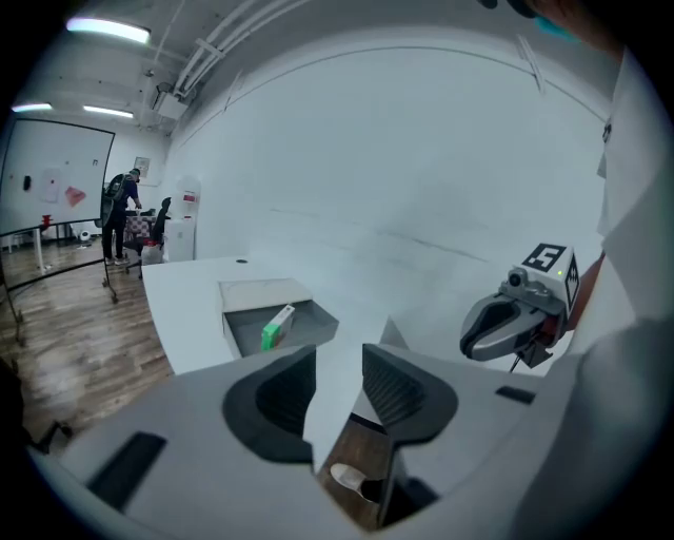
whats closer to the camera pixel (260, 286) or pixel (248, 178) pixel (260, 286)
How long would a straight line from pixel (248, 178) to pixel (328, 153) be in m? 0.595
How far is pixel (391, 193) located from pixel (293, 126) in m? 0.701
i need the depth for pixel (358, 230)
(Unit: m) 0.619
